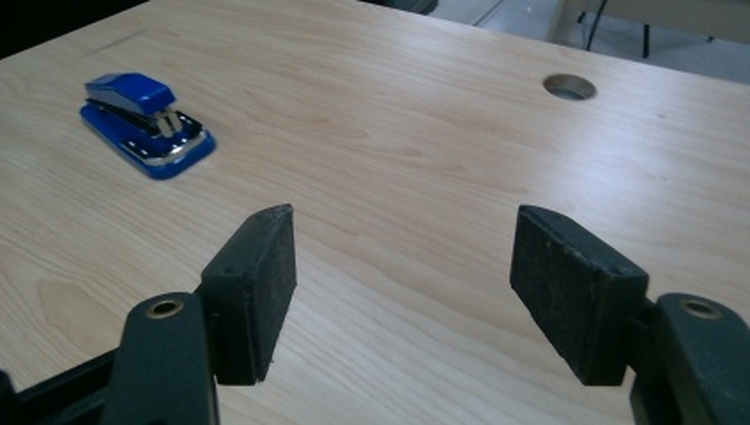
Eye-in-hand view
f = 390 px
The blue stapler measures 0.093 metres across.
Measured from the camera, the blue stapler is 0.294 metres away.
